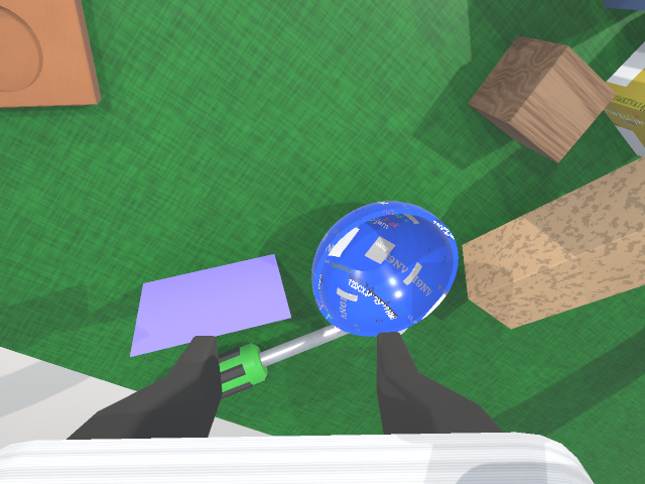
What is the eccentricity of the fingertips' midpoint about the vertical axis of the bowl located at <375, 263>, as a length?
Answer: roughly 8.1cm
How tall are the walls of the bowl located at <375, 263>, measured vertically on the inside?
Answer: roughly 3.4cm
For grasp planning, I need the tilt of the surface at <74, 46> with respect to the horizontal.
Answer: roughly 0 deg
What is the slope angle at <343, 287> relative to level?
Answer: roughly 44 deg
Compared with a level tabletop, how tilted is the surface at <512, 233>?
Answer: roughly 90 deg
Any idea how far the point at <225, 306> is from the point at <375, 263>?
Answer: roughly 10.1cm
